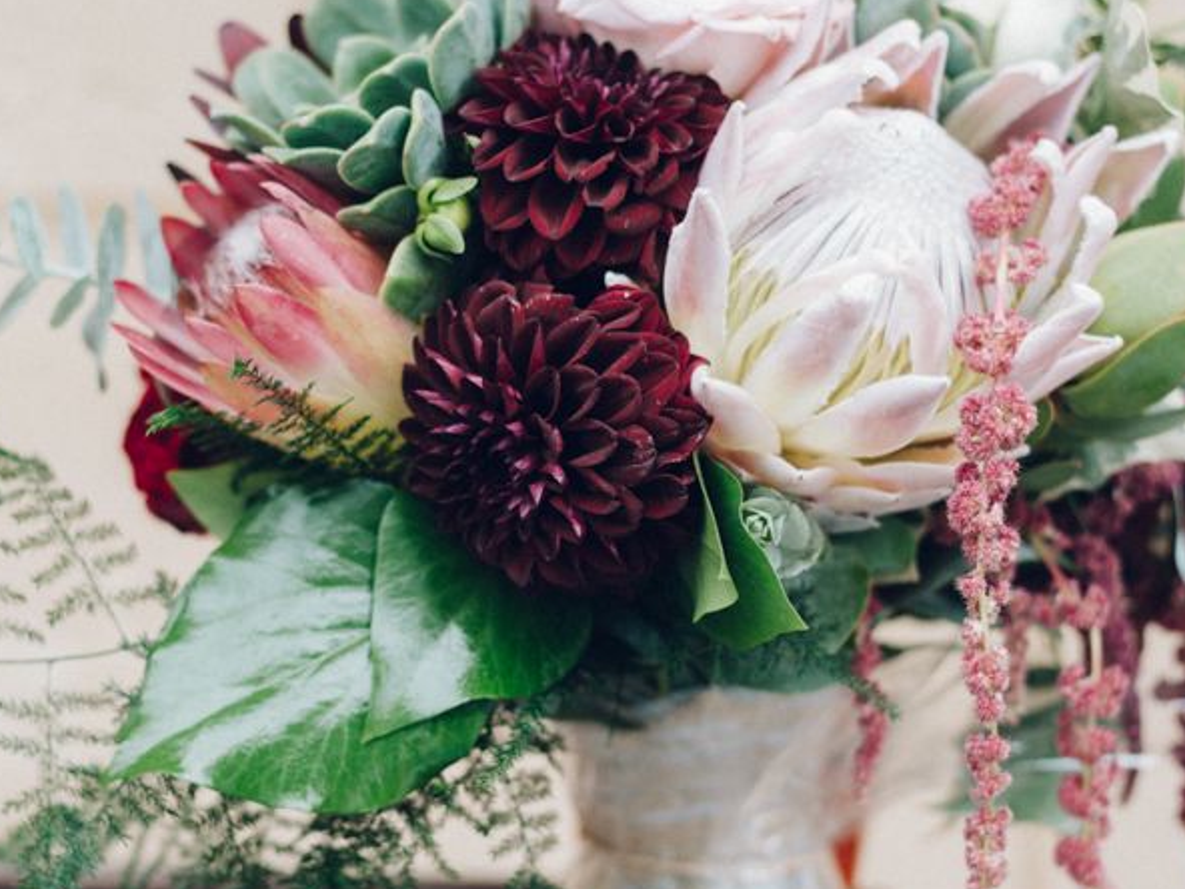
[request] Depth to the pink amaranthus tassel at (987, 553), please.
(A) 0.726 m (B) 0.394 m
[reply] A
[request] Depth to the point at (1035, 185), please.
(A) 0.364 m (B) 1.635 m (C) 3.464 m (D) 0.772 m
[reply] D
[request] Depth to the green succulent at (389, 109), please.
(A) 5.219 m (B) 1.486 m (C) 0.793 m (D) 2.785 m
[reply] C
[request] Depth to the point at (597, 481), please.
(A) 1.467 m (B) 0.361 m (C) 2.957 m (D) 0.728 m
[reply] D
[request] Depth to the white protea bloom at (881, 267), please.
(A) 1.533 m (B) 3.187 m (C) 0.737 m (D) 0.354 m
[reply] C
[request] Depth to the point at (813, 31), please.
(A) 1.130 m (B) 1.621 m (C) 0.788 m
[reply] C
